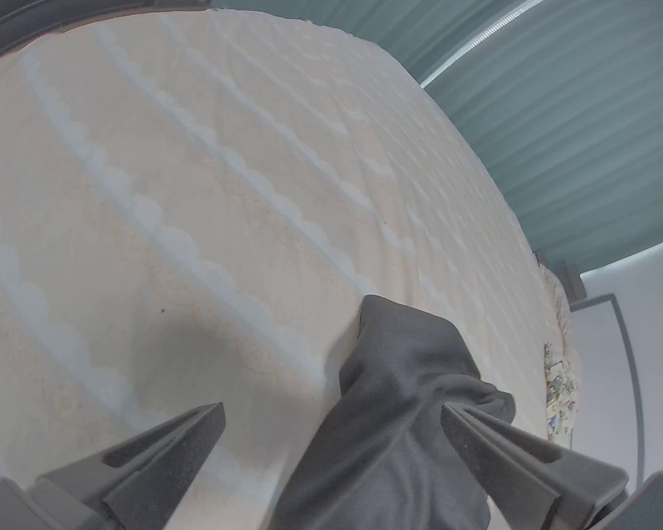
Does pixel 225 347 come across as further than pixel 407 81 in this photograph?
No

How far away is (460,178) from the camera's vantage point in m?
0.543

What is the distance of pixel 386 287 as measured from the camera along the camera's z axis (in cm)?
19.8

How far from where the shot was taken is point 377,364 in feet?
0.444

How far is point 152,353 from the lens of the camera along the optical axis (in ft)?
0.286

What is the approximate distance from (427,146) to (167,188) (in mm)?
503

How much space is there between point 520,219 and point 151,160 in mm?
1946

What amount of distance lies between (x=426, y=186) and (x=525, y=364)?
0.451 m

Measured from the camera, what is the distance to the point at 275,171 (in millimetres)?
177

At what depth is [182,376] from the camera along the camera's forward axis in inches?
3.60

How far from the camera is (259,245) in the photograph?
5.69 inches

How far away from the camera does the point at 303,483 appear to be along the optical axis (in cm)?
9.2

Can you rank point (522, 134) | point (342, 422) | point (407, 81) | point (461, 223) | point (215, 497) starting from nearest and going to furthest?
point (215, 497), point (342, 422), point (461, 223), point (407, 81), point (522, 134)

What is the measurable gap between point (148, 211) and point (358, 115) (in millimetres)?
302

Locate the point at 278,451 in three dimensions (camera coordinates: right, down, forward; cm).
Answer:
(-2.8, 9.7, 10.0)

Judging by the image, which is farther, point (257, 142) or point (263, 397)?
point (257, 142)

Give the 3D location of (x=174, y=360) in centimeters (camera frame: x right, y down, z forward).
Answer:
(-7.3, 4.3, 9.2)

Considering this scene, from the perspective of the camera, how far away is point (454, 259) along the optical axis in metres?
0.316

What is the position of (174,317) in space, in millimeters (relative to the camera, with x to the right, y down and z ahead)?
(-76, 24, 100)

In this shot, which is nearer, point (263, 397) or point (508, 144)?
point (263, 397)

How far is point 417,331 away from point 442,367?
0.042 m

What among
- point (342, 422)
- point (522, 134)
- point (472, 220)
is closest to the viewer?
point (342, 422)

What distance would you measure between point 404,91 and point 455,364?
0.769m
